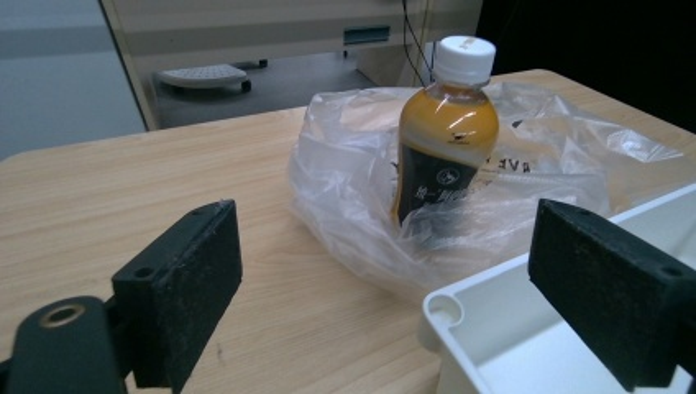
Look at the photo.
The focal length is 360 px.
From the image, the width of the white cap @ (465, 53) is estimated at 2.8 centimetres.
